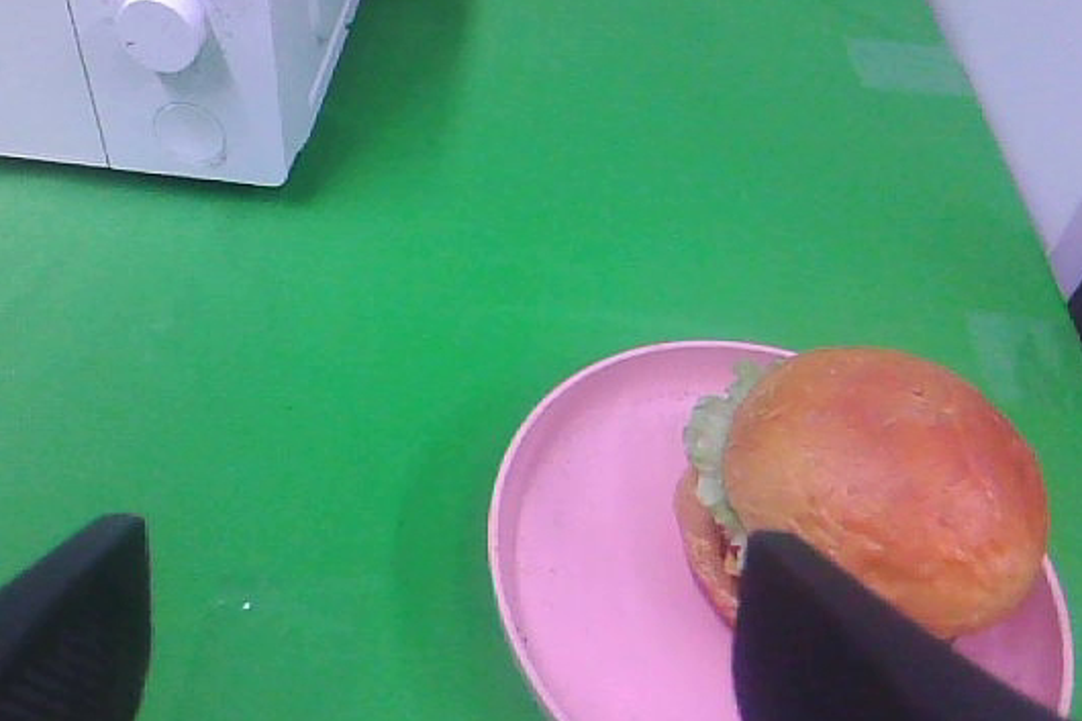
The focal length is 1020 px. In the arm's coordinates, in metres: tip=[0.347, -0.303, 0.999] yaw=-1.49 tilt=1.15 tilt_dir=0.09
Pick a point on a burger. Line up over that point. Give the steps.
Burger: at (864, 476)
Spot straight below the gripper: below the picture
Gap right in the picture ≈ 0.128 m
Gap up in the picture ≈ 0.125 m
Picture right, in the arm's axes = (cos(yaw), sin(yaw)) = (cos(-1.49), sin(-1.49)) = (0.081, -0.997)
Picture up, in the arm's axes = (-sin(yaw), cos(yaw)) = (0.997, 0.081)
Move = gap right * picture right + gap up * picture up = 0.128 * (0.081, -0.997) + 0.125 * (0.997, 0.081) = (0.135, -0.117) m
Goal = tip + move = (0.347, -0.303) + (0.135, -0.117) = (0.482, -0.420) m
Length of the move = sqrt(0.135^2 + (-0.117)^2) = 0.179 m
Lined up already (within 0.02 m)? 0.179 >= 0.02, so no
